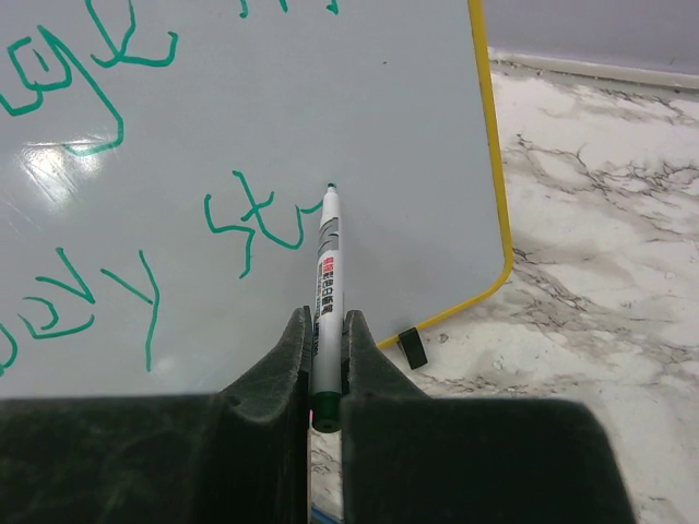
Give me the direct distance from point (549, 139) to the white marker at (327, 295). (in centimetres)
about 32 centimetres

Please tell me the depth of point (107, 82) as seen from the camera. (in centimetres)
about 17 centimetres

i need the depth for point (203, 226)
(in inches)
about 8 inches

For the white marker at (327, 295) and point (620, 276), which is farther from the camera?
point (620, 276)

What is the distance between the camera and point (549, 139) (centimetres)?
about 38 centimetres

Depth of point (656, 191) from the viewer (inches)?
about 13 inches

